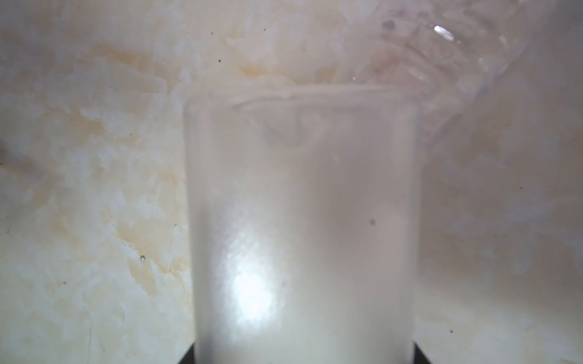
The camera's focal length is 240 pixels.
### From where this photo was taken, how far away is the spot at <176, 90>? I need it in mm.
163 mm

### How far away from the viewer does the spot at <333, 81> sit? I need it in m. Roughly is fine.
0.14 m

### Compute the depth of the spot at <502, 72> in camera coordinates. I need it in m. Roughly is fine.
0.12 m

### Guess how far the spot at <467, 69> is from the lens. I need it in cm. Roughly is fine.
12 cm

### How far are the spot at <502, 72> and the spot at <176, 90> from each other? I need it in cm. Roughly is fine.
19 cm

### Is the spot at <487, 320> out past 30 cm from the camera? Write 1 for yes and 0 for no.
0

